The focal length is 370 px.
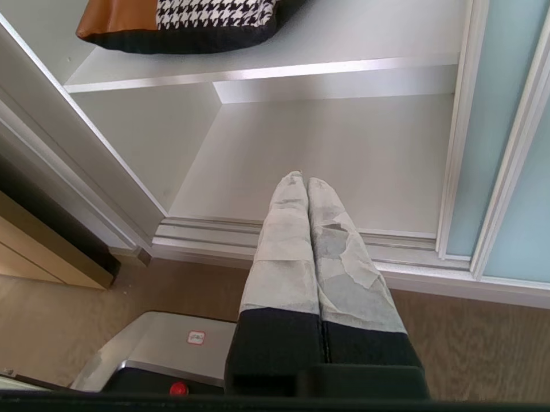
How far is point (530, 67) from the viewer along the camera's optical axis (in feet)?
1.410

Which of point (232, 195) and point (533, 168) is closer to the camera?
point (533, 168)

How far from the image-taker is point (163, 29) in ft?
1.897

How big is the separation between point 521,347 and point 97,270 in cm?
101.6

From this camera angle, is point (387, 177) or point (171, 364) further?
point (387, 177)

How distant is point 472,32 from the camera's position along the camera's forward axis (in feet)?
1.362

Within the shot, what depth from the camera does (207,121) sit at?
3.909 feet

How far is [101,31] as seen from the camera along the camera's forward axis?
0.632 meters

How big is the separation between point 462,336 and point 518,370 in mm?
106

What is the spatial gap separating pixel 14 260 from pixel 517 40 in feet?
4.005

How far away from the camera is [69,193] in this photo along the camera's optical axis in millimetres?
850

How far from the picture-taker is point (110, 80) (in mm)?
680

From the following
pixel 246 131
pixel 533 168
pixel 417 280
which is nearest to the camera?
pixel 533 168

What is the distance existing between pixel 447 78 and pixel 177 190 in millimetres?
814

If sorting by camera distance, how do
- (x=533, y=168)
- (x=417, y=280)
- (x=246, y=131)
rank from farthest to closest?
(x=246, y=131), (x=417, y=280), (x=533, y=168)

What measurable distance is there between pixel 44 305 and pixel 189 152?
625 mm

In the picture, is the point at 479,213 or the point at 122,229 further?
the point at 122,229

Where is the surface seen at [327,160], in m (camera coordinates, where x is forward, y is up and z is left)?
(1.012, 0.124, -0.141)

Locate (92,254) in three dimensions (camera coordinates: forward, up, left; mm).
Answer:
(1009, -135, 506)

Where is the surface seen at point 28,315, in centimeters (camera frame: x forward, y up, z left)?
(106.9, -32.4, 72.9)

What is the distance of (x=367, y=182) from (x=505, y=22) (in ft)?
1.806

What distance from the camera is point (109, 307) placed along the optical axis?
1.011 metres

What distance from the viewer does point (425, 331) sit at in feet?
2.503
